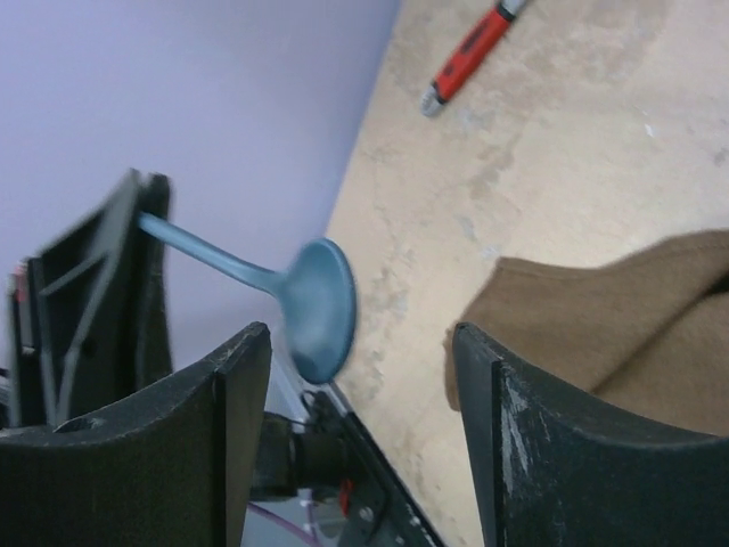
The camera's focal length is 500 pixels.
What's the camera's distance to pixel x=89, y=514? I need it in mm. Pixel x=89, y=514 is at a depth of 56 millimeters.
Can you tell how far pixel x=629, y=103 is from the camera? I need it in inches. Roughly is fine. The camera sees pixel x=629, y=103 at a depth of 14 inches.
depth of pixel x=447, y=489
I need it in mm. In this image, the depth of pixel x=447, y=489 is roughly 446 millimeters.
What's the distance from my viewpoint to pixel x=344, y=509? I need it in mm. The camera sees pixel x=344, y=509 at a depth of 561 millimeters.
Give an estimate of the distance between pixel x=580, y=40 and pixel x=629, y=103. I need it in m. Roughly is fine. The vector from pixel x=580, y=40 to pixel x=629, y=103 has a length of 0.08 meters.
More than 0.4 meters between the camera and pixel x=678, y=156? no
